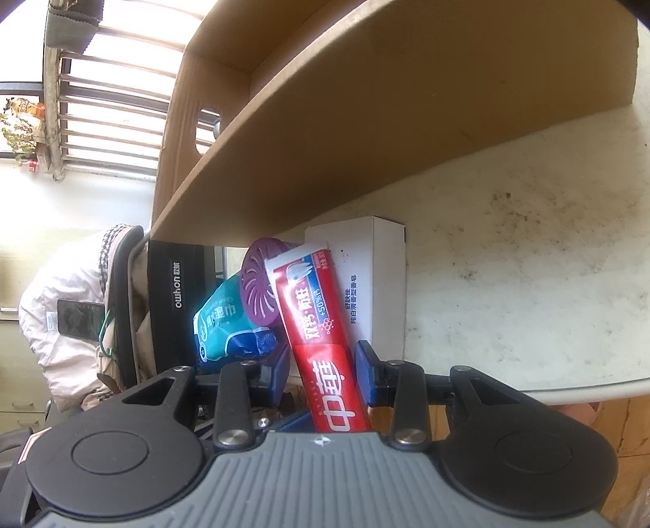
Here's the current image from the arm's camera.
### How far does the spot at x=479, y=59 lie from the point of view of this shot? [mm] A rough figure will do. Return JSON.
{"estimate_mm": 77}

### Who's farther from the camera here, the spot at x=316, y=513 or the spot at x=90, y=226? Return JSON.
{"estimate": "spot at x=90, y=226"}

### is the spot at x=76, y=192 nearer to camera compared to the spot at x=541, y=242
Return JSON.
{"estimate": false}

### the depth at the spot at x=526, y=301? [mm] A rough figure will do. Return JSON.
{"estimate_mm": 136}

